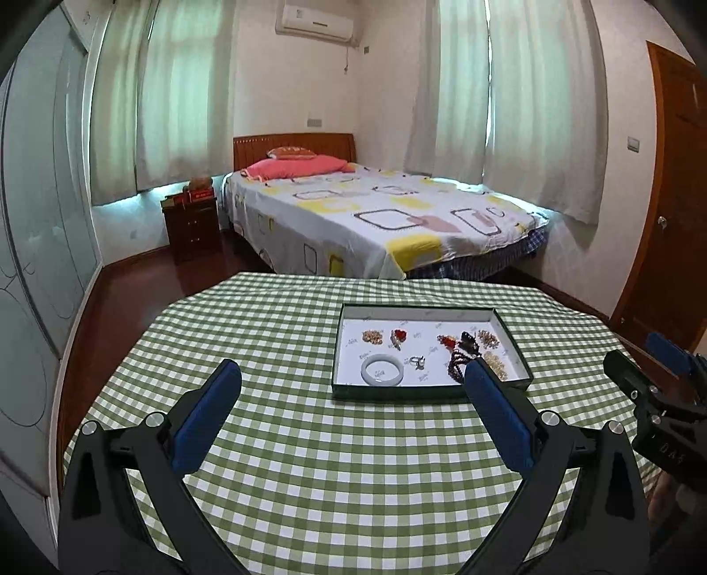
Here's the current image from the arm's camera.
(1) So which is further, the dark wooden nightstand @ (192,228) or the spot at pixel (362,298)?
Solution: The dark wooden nightstand @ (192,228)
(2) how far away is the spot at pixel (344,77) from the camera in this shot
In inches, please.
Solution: 93.2 inches
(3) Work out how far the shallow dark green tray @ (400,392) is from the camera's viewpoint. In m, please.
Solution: 0.363 metres
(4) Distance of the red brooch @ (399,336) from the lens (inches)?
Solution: 19.4 inches
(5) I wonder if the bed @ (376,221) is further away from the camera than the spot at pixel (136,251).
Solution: No
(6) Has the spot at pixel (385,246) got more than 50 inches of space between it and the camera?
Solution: No
